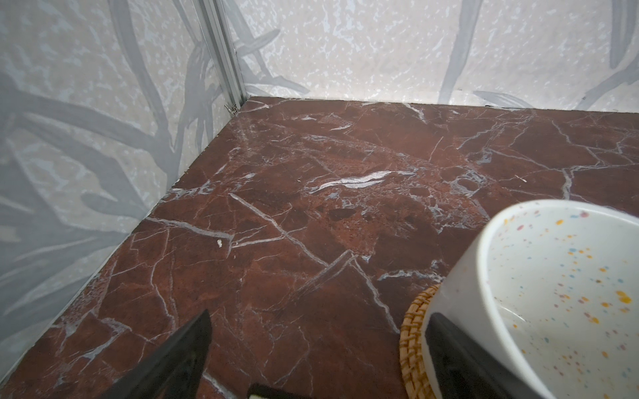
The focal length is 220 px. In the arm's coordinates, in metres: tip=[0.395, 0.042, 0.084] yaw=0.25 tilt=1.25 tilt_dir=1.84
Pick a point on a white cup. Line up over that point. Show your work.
White cup: at (553, 293)
Spot straight below the gripper: (324, 368)
Offset right in the picture ≈ 0.120 m
Offset up in the picture ≈ 0.017 m
Picture right, in the arm's axes = (cos(yaw), sin(yaw)) = (cos(0.25), sin(0.25)) = (0.969, 0.247)
Picture up, in the arm's axes = (-sin(yaw), cos(yaw)) = (-0.247, 0.969)
Move = offset right × picture right + offset up × picture up = 0.120 × (0.969, 0.247) + 0.017 × (-0.247, 0.969) = (0.112, 0.046) m
Goal = tip + move = (0.395, 0.042) + (0.112, 0.046) = (0.507, 0.088) m
Distance to move = √(0.112² + 0.046²) = 0.121 m
Lined up to begin with (within 0.02 m)? 0.121 ≥ 0.02, so no
